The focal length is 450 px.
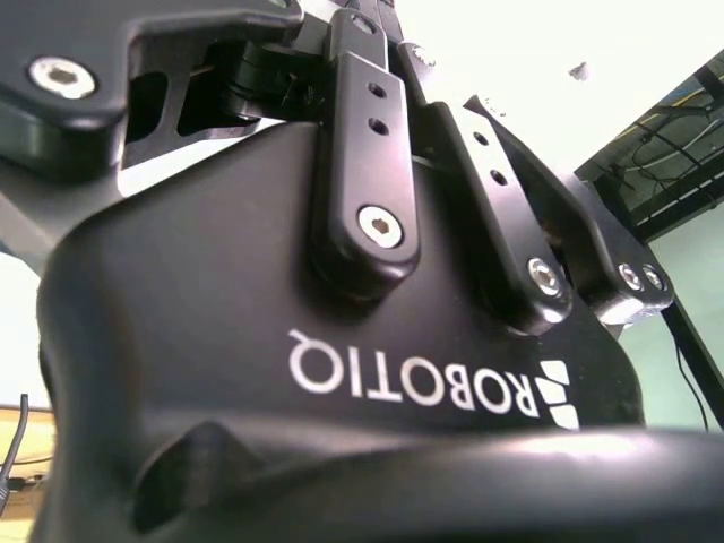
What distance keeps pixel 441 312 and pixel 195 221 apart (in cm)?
4.4

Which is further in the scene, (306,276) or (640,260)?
(640,260)

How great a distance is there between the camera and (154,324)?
0.057 meters

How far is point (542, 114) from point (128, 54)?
17.5cm

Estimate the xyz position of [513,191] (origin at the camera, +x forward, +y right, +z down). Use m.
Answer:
(0.102, 0.035, -0.018)

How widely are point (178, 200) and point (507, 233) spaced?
0.201 ft

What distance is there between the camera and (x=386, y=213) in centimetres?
7.8

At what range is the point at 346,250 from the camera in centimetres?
6.9

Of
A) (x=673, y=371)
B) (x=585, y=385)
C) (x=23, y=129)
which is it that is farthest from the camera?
(x=673, y=371)

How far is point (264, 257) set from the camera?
0.070m

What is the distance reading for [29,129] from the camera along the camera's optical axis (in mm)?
62

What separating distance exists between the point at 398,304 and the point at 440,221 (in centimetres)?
2.7

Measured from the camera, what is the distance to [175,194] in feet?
0.231

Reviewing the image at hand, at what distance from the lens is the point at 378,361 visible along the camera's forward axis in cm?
6.8

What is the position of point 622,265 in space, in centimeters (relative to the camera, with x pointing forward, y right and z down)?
(10.8, 6.4, -0.1)

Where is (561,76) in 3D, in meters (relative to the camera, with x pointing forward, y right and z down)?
(0.184, 0.084, -0.080)

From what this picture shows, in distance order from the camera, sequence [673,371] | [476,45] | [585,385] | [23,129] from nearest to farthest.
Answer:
[23,129], [585,385], [476,45], [673,371]

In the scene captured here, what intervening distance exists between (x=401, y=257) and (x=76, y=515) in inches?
2.14

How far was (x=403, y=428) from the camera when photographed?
2.50 inches

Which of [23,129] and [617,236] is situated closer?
[23,129]

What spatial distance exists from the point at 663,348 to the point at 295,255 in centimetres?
148.6

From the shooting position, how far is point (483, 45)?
6.83 inches

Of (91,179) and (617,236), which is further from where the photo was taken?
(617,236)
